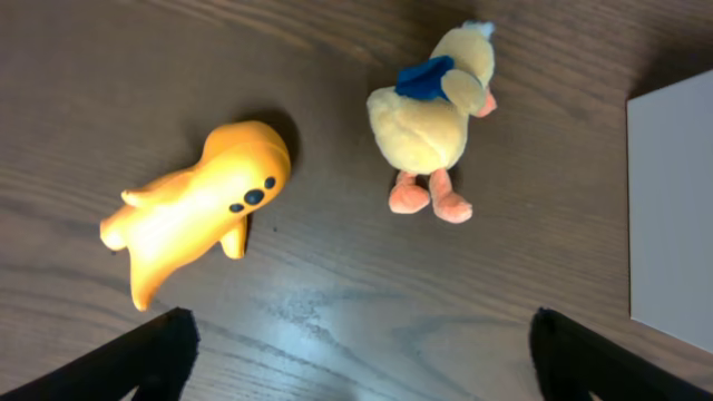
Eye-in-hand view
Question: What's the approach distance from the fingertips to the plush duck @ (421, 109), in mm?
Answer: 174

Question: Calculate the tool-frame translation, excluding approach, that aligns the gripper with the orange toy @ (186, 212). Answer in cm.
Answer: left 11, down 4

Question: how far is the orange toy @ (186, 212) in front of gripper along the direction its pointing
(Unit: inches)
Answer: 6

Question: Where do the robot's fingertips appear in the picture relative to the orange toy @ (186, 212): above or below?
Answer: Below

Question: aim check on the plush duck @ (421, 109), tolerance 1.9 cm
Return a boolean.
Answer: False

